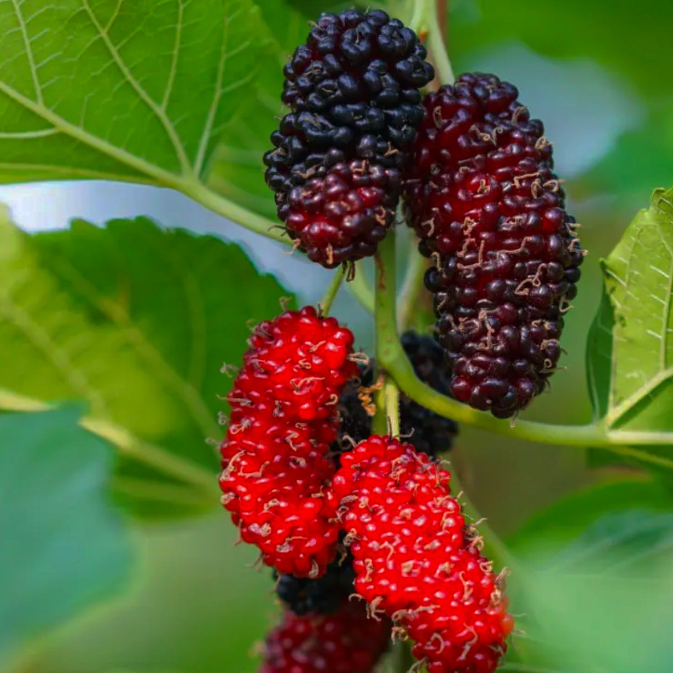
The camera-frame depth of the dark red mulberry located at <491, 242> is 6.3 inches.
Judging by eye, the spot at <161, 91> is 7.2 inches from the camera.
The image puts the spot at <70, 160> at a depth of 7.4 inches.
